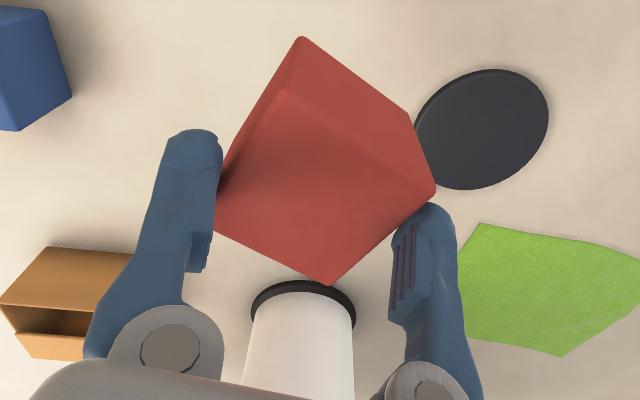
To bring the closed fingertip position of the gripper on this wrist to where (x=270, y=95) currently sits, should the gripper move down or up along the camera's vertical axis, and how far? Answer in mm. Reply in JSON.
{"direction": "up", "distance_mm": 30}

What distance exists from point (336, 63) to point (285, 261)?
0.08 m

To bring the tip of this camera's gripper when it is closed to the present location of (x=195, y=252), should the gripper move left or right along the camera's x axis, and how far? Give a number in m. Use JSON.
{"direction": "left", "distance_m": 0.028}

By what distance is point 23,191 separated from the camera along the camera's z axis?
327mm

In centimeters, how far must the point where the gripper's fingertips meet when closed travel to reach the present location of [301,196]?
0.9

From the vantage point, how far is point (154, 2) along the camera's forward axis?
23.1 centimetres

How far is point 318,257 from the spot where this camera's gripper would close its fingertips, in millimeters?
25

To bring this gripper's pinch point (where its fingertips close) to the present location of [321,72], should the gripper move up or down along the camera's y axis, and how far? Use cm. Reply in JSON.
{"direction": "up", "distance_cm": 4.1}

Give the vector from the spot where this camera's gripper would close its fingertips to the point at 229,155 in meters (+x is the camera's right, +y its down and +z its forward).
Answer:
(-0.032, -0.015, 0.012)

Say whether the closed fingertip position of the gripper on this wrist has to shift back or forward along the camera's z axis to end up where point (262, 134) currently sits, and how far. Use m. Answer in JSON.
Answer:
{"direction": "back", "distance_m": 0.021}

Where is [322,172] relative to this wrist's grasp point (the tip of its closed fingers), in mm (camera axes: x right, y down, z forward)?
(3, -6, -14)

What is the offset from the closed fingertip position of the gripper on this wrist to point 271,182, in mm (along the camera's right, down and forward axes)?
(-13, -4, -11)

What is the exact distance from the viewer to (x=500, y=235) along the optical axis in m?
0.34

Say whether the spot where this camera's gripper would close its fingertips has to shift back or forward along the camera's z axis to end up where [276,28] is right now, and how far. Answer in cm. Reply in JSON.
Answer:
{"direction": "forward", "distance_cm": 11.5}

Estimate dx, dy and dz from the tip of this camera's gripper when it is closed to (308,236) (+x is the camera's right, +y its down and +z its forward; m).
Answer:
(-0.002, 0.015, 0.003)

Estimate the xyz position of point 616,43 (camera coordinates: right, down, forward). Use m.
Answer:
(0.194, -0.103, 0.236)

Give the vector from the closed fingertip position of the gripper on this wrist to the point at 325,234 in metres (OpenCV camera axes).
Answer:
(0.004, 0.014, 0.002)

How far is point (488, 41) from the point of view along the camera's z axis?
23.8cm

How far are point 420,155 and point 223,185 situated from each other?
6.7cm

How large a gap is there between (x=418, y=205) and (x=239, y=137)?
71mm
